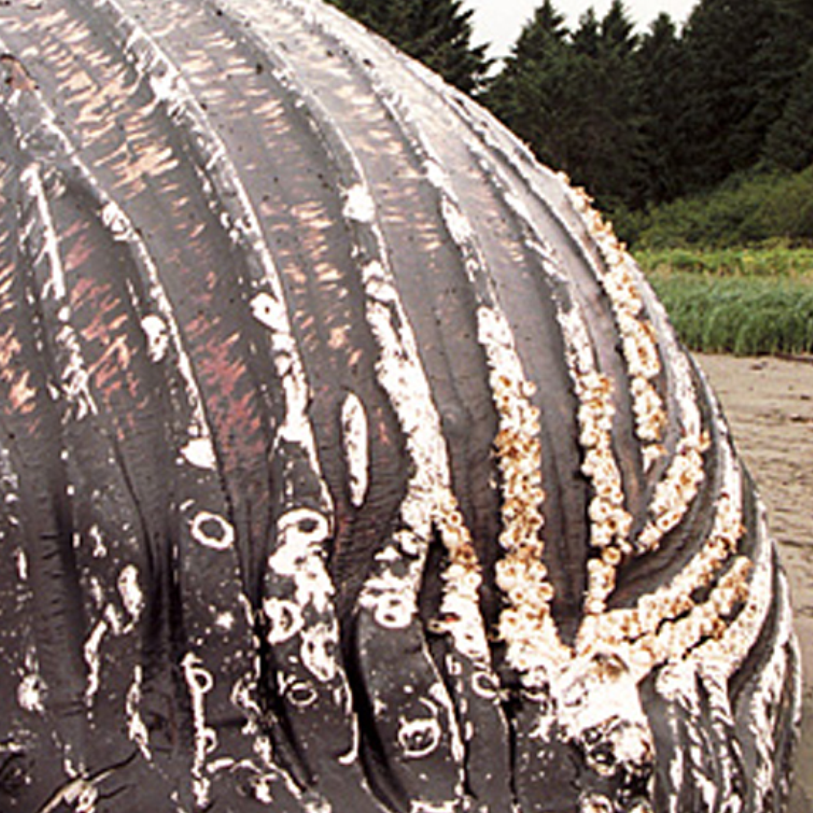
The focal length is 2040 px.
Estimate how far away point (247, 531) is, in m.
2.837
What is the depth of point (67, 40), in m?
3.163
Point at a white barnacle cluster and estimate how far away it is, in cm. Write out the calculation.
Pixel: (518, 507)
Edges: (494, 310), (535, 674)
Size in the image = sqrt((535 - 494)^2 + (674 - 310)^2) = 366 px
Actual size: about 53.3 cm
Distance = focal length * actual size / size in the image = 2040 * 53.3 / 366 = 297.1 cm
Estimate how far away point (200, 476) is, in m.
2.825
